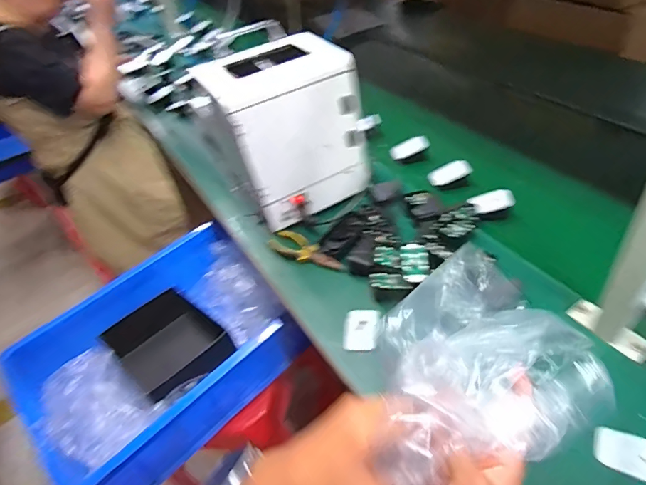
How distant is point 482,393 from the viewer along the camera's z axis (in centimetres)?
32.5

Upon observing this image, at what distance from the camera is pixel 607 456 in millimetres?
425

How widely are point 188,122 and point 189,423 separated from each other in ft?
2.671

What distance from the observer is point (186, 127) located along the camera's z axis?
121.8cm

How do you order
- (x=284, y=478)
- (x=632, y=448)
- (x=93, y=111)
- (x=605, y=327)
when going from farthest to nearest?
(x=93, y=111), (x=605, y=327), (x=632, y=448), (x=284, y=478)

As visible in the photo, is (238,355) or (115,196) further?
(115,196)

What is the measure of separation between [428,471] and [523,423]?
82 millimetres

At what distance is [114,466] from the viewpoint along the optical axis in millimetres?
684

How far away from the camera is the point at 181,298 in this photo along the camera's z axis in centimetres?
102.0

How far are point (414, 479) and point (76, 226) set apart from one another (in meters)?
1.421

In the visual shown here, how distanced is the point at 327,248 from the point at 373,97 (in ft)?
3.526

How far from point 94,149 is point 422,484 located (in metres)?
1.339

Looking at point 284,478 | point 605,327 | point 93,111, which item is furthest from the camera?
point 93,111

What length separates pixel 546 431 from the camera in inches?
11.42

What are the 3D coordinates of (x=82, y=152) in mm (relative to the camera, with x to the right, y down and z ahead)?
(-688, -262, 1324)

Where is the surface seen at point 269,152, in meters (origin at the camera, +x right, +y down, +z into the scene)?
(-0.082, -0.148, 0.699)

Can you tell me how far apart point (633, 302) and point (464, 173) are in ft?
1.272

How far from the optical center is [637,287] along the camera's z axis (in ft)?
1.492

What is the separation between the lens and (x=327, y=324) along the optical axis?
0.681 meters

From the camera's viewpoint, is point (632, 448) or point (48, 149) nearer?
point (632, 448)

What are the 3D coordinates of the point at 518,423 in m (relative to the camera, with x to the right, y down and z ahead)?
(0.151, 0.140, 0.304)

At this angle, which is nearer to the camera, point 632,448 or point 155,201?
point 632,448

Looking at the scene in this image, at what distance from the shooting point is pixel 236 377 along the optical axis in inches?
30.57
